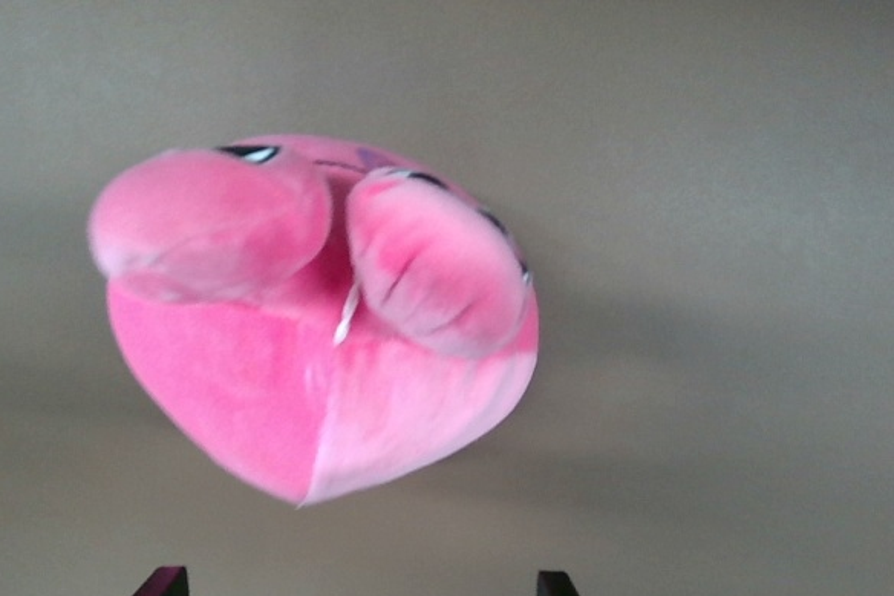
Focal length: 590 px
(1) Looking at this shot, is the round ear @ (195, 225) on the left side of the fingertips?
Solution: yep
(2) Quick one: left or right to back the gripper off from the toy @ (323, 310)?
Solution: right
